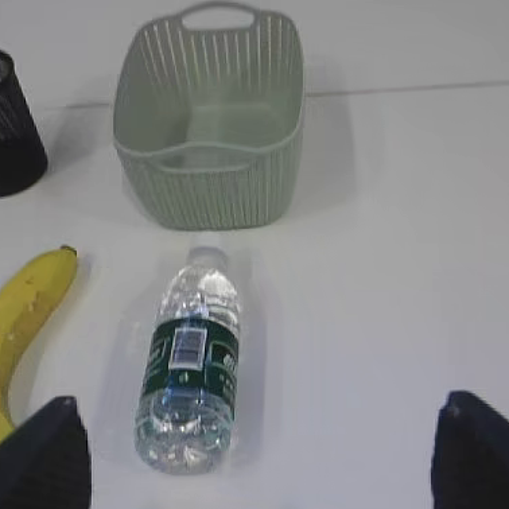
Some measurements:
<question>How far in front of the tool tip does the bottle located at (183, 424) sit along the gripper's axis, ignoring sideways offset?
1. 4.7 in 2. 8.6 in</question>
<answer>2</answer>
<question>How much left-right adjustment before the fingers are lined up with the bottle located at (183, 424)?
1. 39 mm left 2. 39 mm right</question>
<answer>1</answer>
